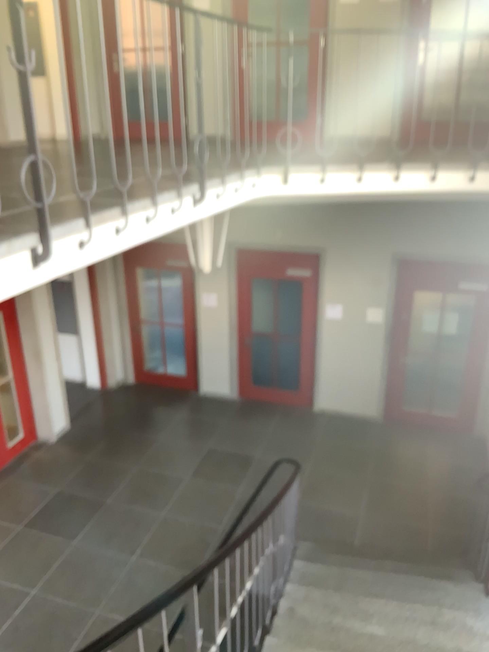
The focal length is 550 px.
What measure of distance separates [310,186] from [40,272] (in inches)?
102

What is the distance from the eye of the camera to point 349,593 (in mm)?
4148

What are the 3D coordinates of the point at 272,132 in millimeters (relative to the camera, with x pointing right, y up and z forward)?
(194, 1380, 3988)

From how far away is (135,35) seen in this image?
8.06ft

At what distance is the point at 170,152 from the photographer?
120 inches

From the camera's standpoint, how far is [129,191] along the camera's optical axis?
2900mm

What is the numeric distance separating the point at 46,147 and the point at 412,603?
3.91 meters

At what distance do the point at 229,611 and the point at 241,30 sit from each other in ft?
10.7

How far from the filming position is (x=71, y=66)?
2.08 m

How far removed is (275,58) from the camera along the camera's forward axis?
383cm

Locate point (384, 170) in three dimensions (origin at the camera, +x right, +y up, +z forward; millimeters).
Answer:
(1077, 1188, 4289)

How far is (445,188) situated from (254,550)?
3.07 metres

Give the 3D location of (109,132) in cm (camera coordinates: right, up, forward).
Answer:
(-58, 82, 238)

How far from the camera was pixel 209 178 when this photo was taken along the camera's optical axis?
369 centimetres

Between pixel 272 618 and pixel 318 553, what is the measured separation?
146cm

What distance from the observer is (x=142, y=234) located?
285 centimetres

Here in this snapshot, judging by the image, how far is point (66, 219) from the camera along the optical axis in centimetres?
236
